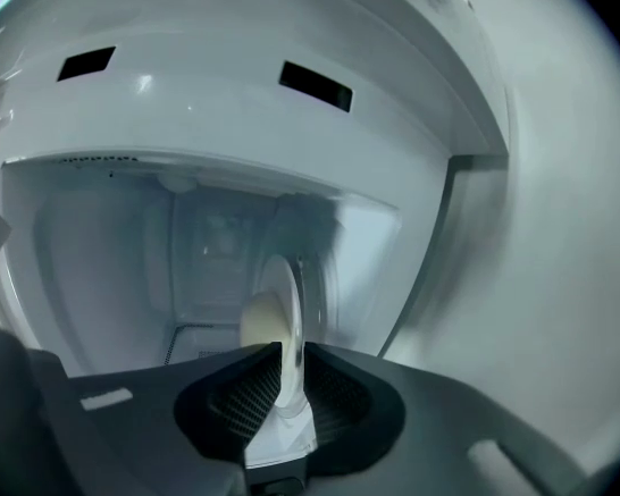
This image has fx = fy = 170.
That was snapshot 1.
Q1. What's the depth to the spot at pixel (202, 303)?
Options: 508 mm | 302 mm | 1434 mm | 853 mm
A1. 302 mm

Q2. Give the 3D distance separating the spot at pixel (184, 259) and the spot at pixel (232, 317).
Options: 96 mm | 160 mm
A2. 160 mm

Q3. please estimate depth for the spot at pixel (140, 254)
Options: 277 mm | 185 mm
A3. 185 mm

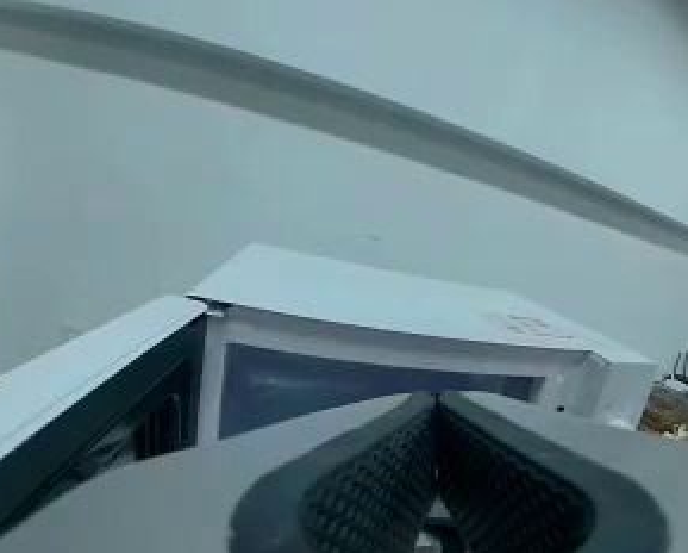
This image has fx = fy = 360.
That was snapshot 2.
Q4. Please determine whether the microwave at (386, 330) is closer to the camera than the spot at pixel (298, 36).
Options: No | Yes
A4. Yes

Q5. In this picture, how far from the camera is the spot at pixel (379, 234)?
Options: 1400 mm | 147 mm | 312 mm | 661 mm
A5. 1400 mm

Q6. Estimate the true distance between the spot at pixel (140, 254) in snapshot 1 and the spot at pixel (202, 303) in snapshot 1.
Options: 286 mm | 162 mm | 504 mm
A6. 162 mm

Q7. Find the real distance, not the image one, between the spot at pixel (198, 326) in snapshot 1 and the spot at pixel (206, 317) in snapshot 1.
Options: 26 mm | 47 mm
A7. 26 mm

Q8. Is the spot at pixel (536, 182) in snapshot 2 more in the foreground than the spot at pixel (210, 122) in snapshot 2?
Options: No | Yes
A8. No

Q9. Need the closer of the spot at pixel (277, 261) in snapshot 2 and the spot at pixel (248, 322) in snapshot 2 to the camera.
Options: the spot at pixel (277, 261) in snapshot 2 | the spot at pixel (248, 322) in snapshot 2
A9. the spot at pixel (248, 322) in snapshot 2

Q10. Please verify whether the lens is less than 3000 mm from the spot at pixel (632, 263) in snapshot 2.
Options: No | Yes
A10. Yes

